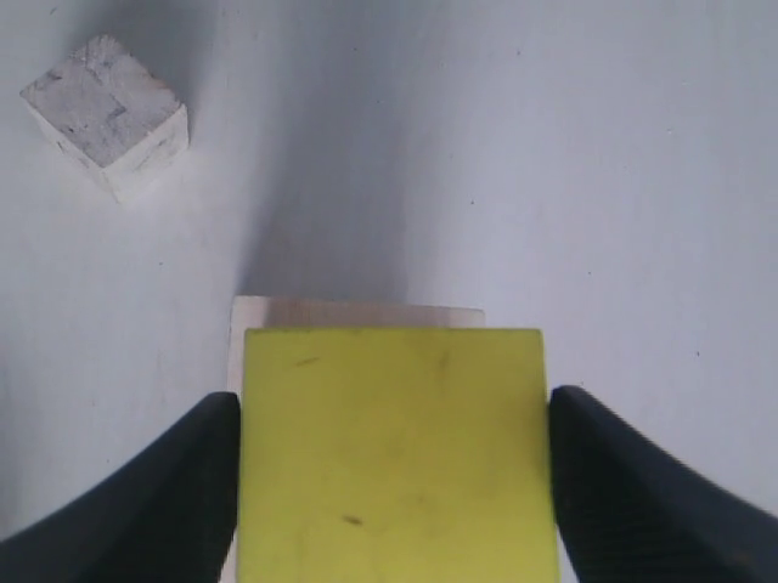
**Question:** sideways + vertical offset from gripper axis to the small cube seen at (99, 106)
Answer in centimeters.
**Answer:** left: 10.5 and up: 5.2

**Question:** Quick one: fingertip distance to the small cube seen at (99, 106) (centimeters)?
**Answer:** 17.2

